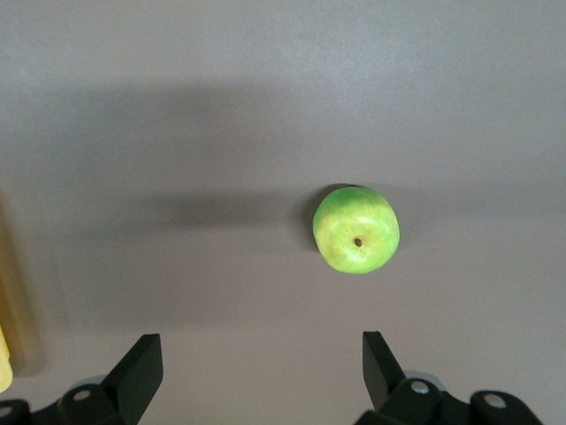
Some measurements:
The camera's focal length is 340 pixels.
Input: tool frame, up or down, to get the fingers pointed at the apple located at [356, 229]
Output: up
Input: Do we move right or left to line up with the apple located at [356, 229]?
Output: right
